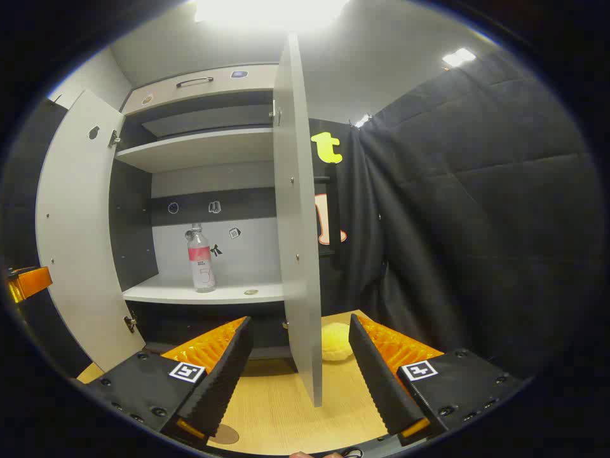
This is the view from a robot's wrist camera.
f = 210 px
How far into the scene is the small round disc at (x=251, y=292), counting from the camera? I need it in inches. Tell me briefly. In this image, the depth of the small round disc at (x=251, y=292) is roughly 17.3 inches.
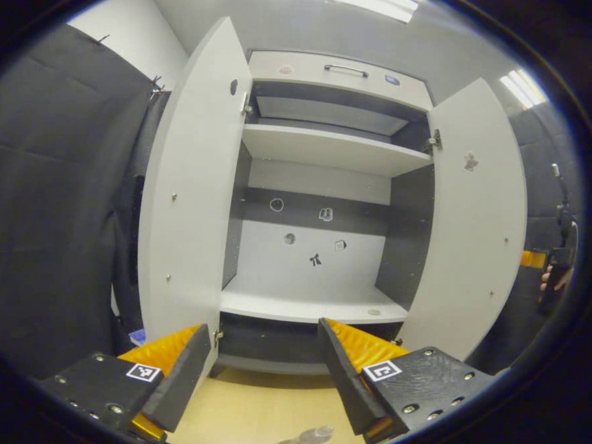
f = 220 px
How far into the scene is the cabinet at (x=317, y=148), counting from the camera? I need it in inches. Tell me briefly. In this image, the depth of the cabinet at (x=317, y=148) is roughly 21.2 inches.
